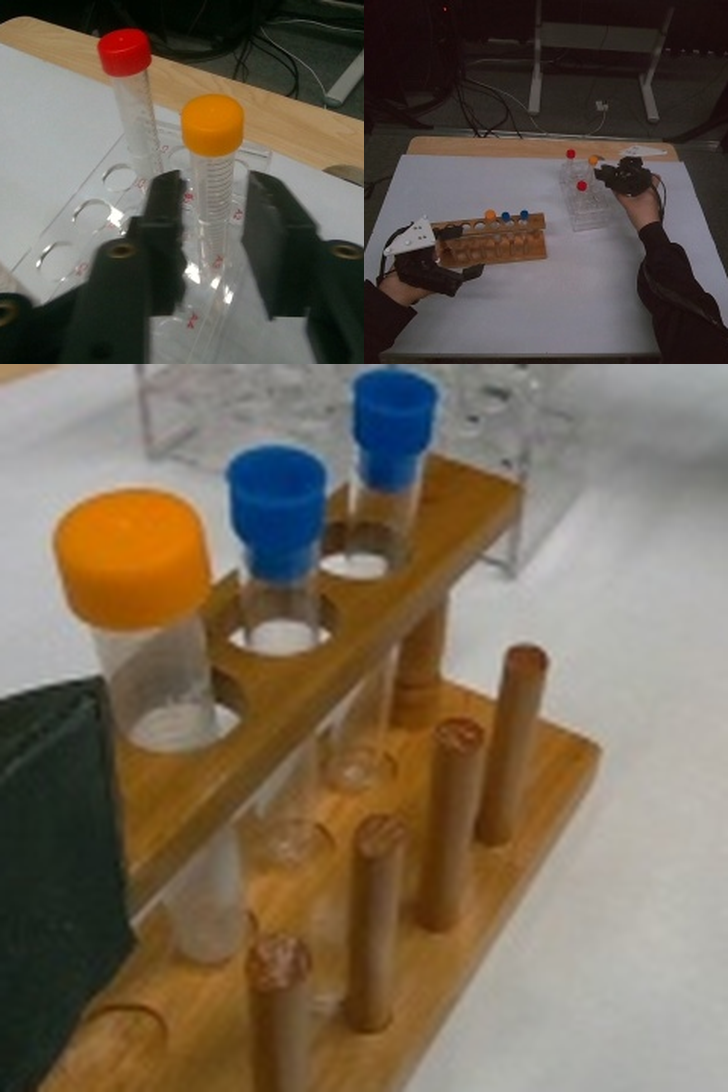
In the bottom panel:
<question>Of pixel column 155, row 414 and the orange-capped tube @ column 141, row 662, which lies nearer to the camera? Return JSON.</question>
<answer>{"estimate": "orange-capped tube @ column 141, row 662"}</answer>
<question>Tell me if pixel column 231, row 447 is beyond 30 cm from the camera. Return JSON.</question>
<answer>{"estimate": true}</answer>
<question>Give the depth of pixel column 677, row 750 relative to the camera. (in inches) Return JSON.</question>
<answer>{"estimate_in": 12}</answer>
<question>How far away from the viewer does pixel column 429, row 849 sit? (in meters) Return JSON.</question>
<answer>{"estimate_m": 0.22}</answer>
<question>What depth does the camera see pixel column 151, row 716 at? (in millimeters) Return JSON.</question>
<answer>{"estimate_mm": 170}</answer>
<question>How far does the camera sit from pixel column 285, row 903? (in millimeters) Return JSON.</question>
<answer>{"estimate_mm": 241}</answer>
